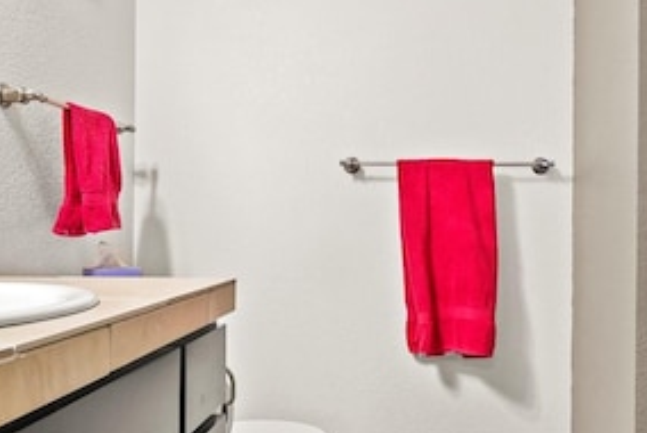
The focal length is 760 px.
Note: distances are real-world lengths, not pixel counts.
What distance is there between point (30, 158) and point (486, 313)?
4.01 feet

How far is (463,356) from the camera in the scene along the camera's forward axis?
218 cm

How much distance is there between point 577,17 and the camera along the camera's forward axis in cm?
215

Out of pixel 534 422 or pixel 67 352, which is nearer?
pixel 67 352

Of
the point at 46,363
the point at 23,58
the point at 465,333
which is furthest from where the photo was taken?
the point at 465,333

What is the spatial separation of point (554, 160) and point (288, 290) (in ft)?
2.91

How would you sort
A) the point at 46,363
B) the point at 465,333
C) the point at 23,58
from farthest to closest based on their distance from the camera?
the point at 465,333 → the point at 23,58 → the point at 46,363

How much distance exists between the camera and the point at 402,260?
225cm

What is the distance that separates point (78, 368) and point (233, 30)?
179 cm

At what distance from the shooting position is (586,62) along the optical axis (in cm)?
203

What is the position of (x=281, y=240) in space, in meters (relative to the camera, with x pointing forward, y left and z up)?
(2.30, 0.12, -0.07)

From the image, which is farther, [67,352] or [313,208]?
[313,208]

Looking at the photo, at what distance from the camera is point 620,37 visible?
1.68 m

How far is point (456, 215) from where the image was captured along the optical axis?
213 centimetres

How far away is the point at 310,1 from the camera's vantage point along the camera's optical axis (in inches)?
90.6

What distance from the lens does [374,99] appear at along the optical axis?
2273 millimetres

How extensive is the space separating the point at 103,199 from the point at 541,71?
1.28 metres

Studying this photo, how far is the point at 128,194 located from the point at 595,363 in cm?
143

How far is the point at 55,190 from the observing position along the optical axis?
1.89m

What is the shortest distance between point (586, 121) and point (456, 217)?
446 mm

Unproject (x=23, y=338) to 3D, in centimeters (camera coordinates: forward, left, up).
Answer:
(62, 23, -10)

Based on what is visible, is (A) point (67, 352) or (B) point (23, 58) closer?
(A) point (67, 352)

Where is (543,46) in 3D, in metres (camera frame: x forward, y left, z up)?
(2.21, -0.66, 0.50)
